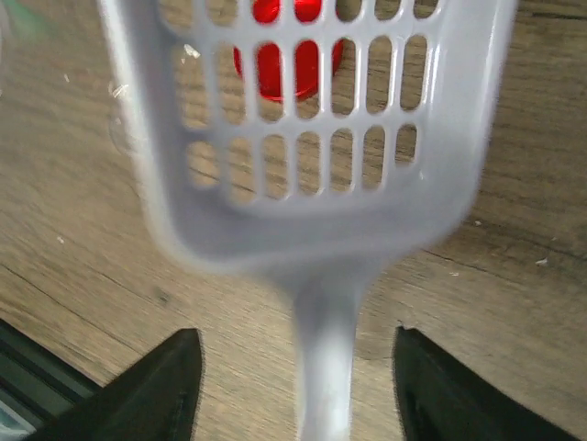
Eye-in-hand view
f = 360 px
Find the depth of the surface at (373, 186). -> 19.5 cm
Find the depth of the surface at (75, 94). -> 28.1 cm
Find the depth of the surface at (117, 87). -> 26.4 cm
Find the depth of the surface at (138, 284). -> 25.7 cm
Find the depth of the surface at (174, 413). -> 8.1 cm
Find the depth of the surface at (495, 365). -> 17.4 cm
